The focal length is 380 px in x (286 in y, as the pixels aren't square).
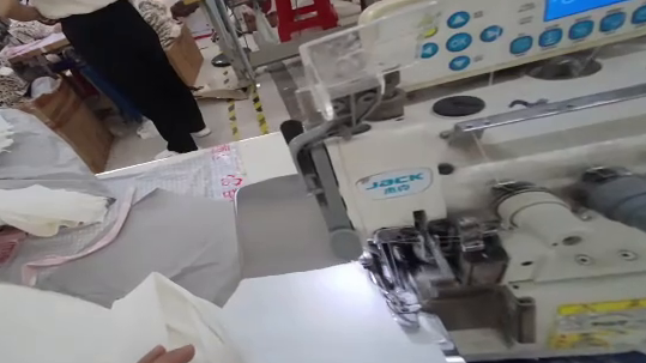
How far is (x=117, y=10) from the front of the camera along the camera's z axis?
1200 millimetres

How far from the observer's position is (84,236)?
1.571ft

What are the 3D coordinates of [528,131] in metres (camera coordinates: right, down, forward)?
(0.094, -0.033, 0.230)

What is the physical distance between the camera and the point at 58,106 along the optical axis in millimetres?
1486

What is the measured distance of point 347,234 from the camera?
0.711ft

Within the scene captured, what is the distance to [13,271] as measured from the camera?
1.429 feet

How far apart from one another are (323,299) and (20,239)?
0.525 m

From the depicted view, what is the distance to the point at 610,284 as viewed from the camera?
0.880ft

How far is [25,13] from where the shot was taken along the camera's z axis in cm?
100.4

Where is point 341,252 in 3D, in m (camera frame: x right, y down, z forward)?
(0.008, 0.051, 0.221)

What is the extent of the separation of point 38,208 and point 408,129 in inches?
18.53

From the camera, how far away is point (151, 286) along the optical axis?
37.2 cm

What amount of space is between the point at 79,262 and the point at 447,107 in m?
0.477

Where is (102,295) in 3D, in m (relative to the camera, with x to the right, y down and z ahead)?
(-0.250, 0.180, 0.390)

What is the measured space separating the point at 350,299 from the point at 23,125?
1.831 ft

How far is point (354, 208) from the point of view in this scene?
214 mm
